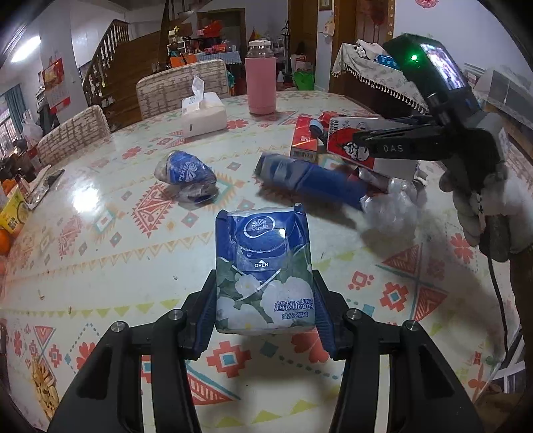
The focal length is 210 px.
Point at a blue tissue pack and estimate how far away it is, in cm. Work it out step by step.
Location: (263, 270)
Opposite edges: (216, 274), (311, 266)
Size in pixels = sqrt((311 - 216)**2 + (274 - 266)**2) = 95 px
Physical size ~ 4.9 cm
Distance = focal length * physical size / size in pixels = 210 * 4.9 / 95 = 10.8 cm
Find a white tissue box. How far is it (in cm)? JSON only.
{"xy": [203, 115], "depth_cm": 35.4}
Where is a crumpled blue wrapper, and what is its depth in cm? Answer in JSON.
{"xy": [187, 173], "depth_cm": 24.8}
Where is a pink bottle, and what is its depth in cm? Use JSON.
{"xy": [261, 80], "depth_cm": 37.3}
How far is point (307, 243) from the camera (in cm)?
10.9
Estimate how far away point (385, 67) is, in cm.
89.1
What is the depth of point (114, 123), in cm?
218.1
